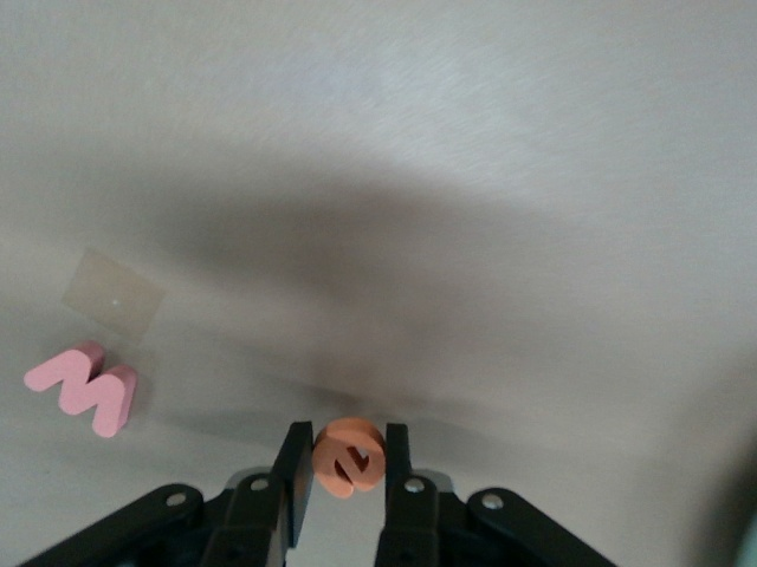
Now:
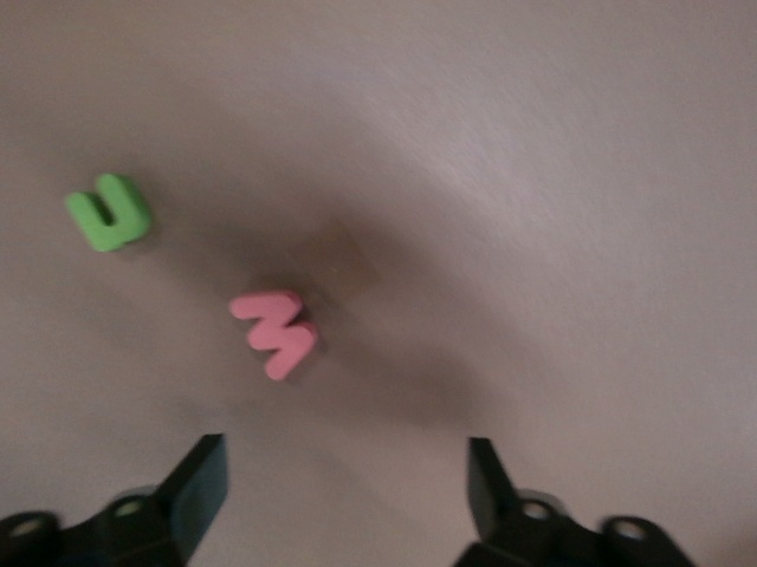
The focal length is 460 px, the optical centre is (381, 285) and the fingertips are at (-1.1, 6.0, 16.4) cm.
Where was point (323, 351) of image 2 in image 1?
[149, 387]
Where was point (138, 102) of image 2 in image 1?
out of view
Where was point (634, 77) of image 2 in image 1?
out of view
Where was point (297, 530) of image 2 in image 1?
out of view
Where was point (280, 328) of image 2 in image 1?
[86, 385]
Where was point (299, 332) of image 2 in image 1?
[106, 381]
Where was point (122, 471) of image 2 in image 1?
out of view
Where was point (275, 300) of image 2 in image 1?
[67, 358]
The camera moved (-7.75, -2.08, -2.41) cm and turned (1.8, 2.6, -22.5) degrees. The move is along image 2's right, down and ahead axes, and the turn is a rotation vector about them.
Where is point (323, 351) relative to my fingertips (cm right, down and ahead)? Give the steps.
In image 1: (149, 387)
Lens distortion: small
Without the rotation = (149, 387) rotated by (-1.8, -2.6, 22.5) degrees = (96, 301)
Parallax in x = 96 − 323 = -227 px
Pixels from centre = 96 − 381 = -285 px
Depth = (focal length × move right − pixels from centre × move ahead) ÷ parallax = (460 × (-7.75) − (-285) × (-2.41)) ÷ (-227) = (-3565 − 686.85) ÷ (-227) = -4251.85 ÷ (-227) = 18.7 cm
Right of the camera = (x − centre x) × depth ÷ focal length = (323 − 381) × 18.7 ÷ 460 = -2.4 cm
Down from the camera = (y − centre y) × depth ÷ focal length = (351 − 285) × 18.7 ÷ 460 = 2.7 cm
From the fingertips = (right, down, depth) − fingertips = (-2.4, 2.7, 18.7) − (-1.1, 6.0, 16.4) = (-1.3, -3.3, 2.3) cm
Would closing now pinch that exact spot? no
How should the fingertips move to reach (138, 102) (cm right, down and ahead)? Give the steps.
In image 1: out of view, so can't triangulate
Depth by eye ≈ 16.9 cm
Right of the camera = (x − centre x) × depth ÷ focal length = (138 − 381) × 16.9 ÷ 460 = -8.9 cm
Down from the camera = (y − centre y) × depth ÷ focal length = (102 − 285) × 16.9 ÷ 460 = -6.7 cm
From the fingertips = (right, down, depth) − fingertips = (-8.9, -6.7, 16.9) − (-1.1, 6.0, 16.4) = (-7.8, -12.7, 0.5) cm
Would closing now pinch that exact spot? no
